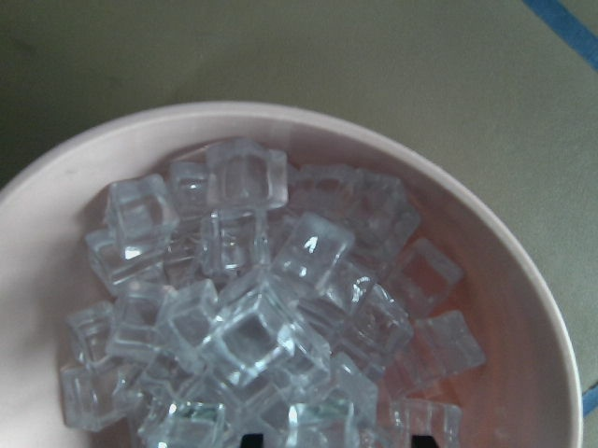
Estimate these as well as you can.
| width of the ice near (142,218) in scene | 0.027 m |
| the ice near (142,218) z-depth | 0.161 m |
